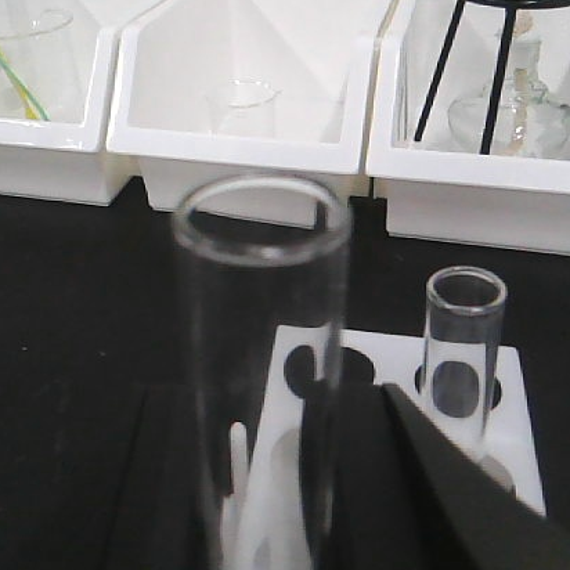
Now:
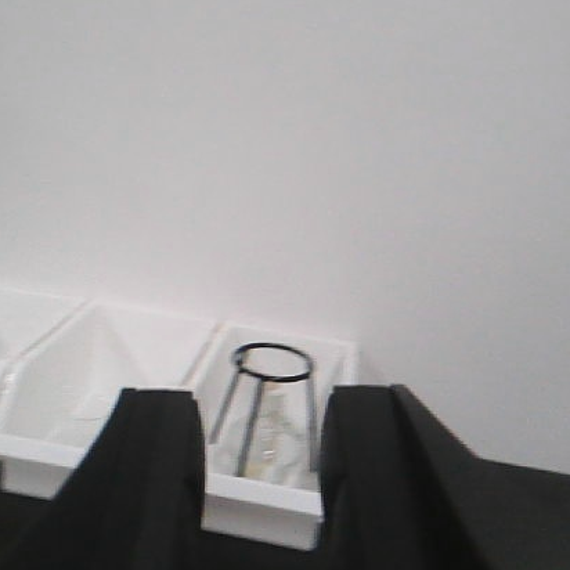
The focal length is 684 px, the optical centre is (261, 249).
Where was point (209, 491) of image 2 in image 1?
[448, 178]
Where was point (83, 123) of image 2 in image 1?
out of view
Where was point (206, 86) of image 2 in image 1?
out of view
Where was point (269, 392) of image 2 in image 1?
[515, 35]
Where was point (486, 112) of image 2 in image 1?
out of view
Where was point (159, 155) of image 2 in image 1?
out of view
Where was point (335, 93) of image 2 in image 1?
out of view
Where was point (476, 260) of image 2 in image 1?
out of view
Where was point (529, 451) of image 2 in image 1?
out of view
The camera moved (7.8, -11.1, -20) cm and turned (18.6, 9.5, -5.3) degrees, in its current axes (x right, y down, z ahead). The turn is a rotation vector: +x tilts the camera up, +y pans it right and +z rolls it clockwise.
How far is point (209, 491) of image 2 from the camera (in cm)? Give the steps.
Same point in image 1: (448, 178)
Lens distortion: small
Corrected for the turn = (448, 178) rotated by (-18.6, -9.5, 5.3) degrees = (328, 414)
Shift in x = 328 − 209 = 119 px
Pixels from centre = 328 − 261 = 67 px
Depth = (focal length × move right − pixels from centre × move ahead) / shift = (684 × 7.8 − 67 × (-20)) / 119 = (5335.2 − (-1340)) / 119 = 6675.2 / 119 = 56.1 cm
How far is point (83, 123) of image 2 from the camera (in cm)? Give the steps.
Same point in image 1: out of view, so can't triangulate
Depth by eye ≈ 75.3 cm
